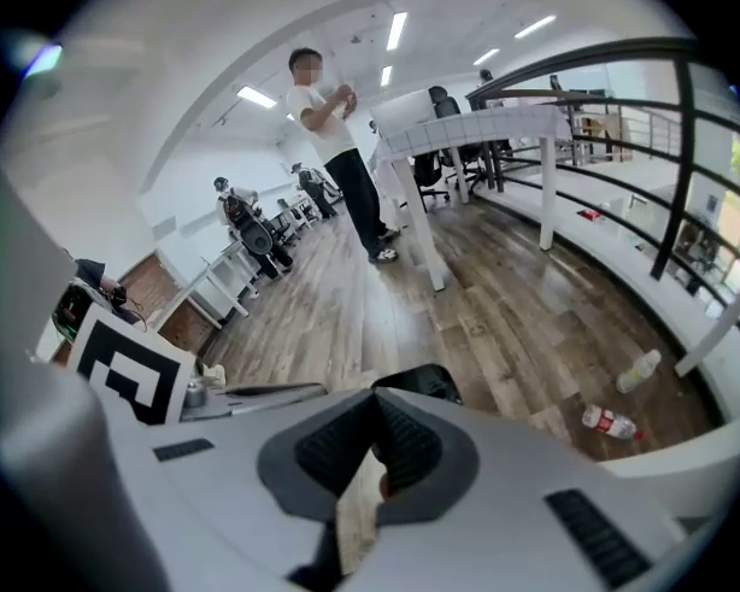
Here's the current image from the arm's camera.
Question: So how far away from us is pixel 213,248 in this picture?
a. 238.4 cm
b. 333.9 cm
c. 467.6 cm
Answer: a.

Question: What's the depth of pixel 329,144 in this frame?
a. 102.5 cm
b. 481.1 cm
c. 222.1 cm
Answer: a.

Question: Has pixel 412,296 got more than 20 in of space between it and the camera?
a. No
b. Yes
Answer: b.

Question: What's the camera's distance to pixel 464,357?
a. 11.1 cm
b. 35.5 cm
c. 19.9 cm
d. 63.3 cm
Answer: d.

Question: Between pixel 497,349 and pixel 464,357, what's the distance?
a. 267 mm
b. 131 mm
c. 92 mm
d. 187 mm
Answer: b.

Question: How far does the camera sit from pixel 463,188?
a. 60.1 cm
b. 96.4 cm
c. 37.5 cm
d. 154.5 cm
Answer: d.

